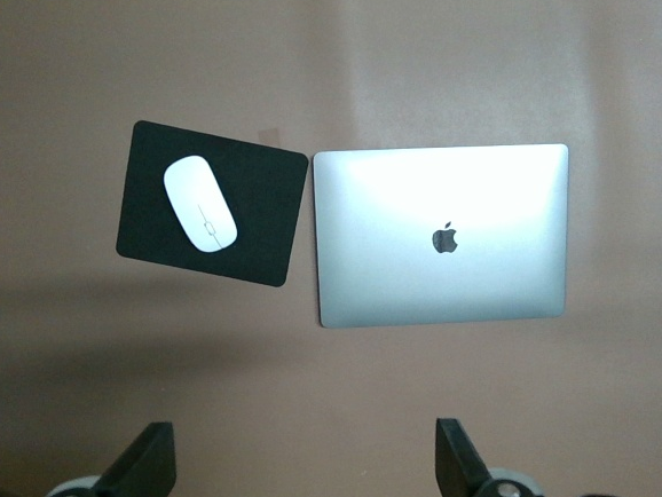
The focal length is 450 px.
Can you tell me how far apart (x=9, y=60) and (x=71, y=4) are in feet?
0.31

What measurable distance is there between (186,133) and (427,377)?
0.42 metres

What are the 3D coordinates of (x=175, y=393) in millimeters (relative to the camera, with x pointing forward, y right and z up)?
(553, -195, -183)

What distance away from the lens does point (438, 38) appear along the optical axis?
51.6cm

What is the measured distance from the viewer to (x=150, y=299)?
21.26 inches

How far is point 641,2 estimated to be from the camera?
515mm

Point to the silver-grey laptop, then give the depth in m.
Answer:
[441, 236], 0.533 m

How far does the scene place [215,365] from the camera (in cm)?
55.0

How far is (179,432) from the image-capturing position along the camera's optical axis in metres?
0.56

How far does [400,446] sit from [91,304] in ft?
1.40

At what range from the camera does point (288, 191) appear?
529 mm

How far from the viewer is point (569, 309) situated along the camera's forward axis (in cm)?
55.1

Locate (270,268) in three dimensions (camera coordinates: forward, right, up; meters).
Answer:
(0.538, -0.073, -0.025)

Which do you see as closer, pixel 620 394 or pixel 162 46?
pixel 162 46

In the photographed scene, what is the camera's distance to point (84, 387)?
1.805ft

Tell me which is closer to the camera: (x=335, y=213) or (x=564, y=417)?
(x=335, y=213)

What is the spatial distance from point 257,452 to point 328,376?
0.453 ft

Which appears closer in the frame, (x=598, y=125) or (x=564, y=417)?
(x=598, y=125)
